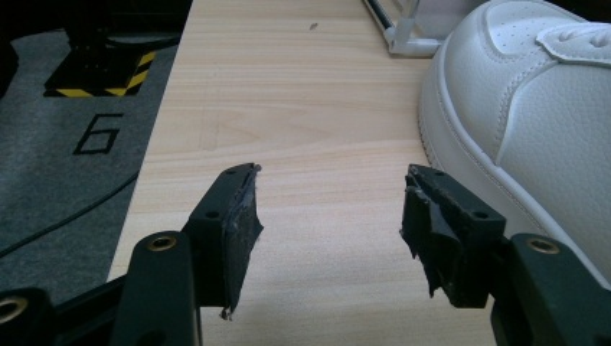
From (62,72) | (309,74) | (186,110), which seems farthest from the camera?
(62,72)

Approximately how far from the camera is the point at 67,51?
1.364m

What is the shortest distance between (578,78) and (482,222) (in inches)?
3.44

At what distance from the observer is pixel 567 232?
0.343ft

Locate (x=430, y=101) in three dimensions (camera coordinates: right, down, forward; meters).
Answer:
(0.074, -0.042, 0.185)

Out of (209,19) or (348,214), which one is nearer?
(348,214)

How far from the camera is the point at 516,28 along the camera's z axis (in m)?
0.159

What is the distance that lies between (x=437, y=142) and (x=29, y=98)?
1.483m

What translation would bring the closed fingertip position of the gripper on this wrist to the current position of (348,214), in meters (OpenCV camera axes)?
(0.011, 0.012, 0.035)

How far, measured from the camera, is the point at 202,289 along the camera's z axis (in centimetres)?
7.3

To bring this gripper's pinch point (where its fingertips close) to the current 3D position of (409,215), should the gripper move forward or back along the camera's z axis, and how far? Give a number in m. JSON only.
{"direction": "back", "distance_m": 0.019}

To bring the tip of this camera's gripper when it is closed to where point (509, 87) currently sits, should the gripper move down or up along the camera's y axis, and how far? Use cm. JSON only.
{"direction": "up", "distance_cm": 4.4}

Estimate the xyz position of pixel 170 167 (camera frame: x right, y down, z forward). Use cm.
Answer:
(-7.0, -0.3, 16.2)

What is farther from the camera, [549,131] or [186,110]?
[186,110]

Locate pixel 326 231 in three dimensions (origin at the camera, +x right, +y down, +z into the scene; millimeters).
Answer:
(9, 26, 142)

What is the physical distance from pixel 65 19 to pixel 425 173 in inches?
59.64

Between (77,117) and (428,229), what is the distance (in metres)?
1.323

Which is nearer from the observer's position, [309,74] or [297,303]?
[297,303]

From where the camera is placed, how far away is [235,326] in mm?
114

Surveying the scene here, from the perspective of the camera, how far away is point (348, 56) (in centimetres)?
24.7

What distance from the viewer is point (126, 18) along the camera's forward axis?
141.4 cm

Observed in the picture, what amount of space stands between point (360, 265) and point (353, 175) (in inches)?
2.00

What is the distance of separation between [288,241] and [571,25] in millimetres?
160

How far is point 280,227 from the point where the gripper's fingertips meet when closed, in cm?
3.9

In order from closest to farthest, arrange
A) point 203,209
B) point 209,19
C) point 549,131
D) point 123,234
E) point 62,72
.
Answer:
point 203,209, point 549,131, point 123,234, point 209,19, point 62,72

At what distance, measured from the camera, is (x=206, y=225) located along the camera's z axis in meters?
0.070

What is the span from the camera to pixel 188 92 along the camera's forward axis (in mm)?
206
